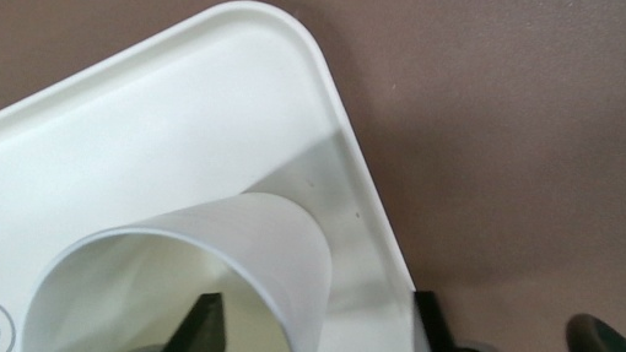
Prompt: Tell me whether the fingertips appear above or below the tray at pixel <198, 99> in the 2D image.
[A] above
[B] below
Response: B

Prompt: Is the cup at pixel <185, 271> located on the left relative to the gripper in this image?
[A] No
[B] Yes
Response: B

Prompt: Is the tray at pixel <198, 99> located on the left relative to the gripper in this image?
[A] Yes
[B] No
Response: A

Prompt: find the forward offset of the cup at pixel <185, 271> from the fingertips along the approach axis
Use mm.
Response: 22 millimeters

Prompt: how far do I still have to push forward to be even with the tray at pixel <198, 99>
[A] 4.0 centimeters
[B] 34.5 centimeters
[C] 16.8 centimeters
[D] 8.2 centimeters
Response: A

